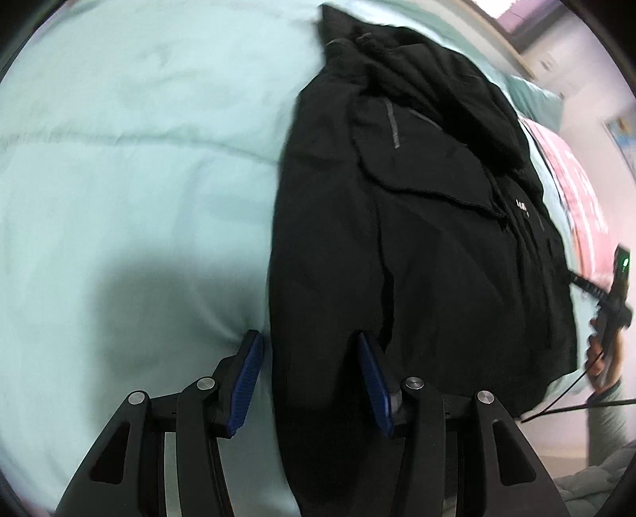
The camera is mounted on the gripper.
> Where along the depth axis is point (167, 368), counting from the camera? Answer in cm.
8.5 centimeters.
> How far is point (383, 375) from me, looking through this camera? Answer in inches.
3.1 inches.
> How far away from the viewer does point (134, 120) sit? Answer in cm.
10.1 centimeters.
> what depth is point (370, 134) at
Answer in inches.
5.6 inches.
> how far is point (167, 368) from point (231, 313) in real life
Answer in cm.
3.9 centimeters.
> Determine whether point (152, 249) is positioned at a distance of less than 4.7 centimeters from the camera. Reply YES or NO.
NO.
